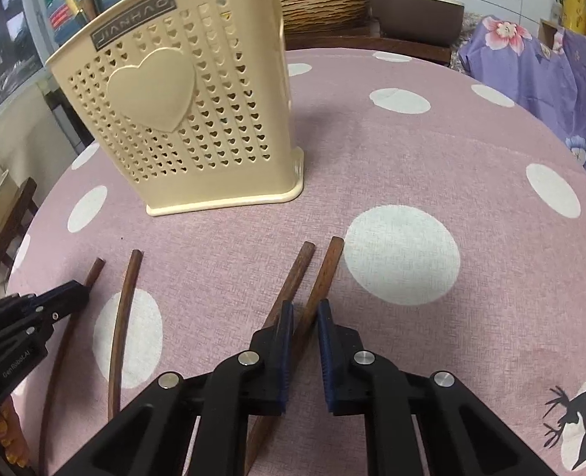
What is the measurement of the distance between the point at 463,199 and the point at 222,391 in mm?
182

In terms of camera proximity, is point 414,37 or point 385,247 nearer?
point 385,247

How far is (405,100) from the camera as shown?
0.803 ft

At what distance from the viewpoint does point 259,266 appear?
5.93 inches

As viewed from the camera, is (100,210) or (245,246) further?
(100,210)

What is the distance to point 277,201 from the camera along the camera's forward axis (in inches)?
6.93

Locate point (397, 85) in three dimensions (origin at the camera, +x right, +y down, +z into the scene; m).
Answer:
(0.131, -0.196, 0.272)

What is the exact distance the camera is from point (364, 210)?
16.2 centimetres

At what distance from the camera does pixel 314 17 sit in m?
0.50

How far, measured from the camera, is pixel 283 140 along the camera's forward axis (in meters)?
0.14

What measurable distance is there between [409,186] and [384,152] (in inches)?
1.68

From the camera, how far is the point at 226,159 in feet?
0.49

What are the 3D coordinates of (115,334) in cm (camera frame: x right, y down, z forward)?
(-11.5, 6.1, 13.1)

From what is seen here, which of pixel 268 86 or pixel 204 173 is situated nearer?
pixel 268 86

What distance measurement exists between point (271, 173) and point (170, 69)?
0.09 m

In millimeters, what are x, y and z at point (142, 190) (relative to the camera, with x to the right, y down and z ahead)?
(-115, -37, 175)

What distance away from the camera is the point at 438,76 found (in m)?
0.29

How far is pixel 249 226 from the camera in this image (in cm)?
16.9

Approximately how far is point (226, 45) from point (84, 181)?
318 mm

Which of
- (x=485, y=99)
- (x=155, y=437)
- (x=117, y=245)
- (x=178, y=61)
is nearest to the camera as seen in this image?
(x=155, y=437)

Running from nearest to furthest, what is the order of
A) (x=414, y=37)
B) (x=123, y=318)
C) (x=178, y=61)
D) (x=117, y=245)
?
(x=178, y=61) → (x=123, y=318) → (x=117, y=245) → (x=414, y=37)

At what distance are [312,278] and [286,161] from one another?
0.237 ft
